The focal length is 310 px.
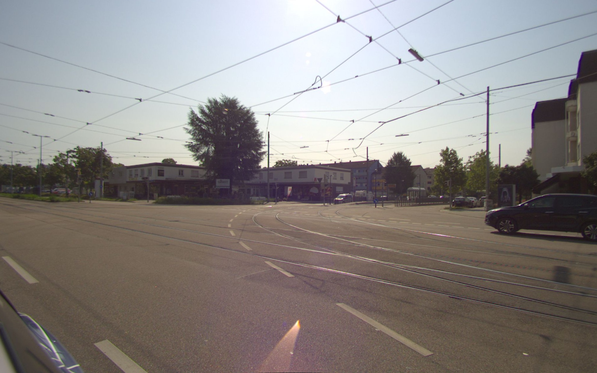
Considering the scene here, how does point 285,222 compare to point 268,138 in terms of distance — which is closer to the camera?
point 285,222

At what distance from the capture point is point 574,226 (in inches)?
443

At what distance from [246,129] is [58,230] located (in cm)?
4613

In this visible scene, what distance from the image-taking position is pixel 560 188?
1369 inches

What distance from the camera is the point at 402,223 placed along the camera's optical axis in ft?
57.5

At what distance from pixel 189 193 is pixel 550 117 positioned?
57416 millimetres

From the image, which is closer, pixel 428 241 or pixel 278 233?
pixel 428 241

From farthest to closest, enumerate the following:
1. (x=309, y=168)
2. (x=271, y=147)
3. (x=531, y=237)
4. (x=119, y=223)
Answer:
(x=309, y=168) → (x=271, y=147) → (x=119, y=223) → (x=531, y=237)

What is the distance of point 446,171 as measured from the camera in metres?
37.5

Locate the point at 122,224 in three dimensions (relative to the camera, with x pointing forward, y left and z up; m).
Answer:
(15.00, 8.29, -1.82)

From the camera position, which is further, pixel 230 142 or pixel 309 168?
pixel 309 168

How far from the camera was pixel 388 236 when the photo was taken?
11.7 metres

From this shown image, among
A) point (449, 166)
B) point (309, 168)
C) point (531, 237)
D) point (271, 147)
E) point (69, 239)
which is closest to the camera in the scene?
point (69, 239)

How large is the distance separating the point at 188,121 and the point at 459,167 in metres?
42.4

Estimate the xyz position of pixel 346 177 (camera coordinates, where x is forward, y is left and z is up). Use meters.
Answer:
(71.41, -12.14, 1.70)

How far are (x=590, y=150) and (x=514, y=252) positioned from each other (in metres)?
22.9

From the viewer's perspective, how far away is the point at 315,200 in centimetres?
6382

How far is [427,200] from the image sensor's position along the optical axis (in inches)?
1989

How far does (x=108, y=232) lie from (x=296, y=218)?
36.1 ft

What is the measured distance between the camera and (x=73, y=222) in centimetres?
1565

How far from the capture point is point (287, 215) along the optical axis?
22.4 m

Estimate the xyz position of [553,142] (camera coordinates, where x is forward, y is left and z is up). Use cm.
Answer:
(3573, -2991, 482)

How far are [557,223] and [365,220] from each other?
9452 mm
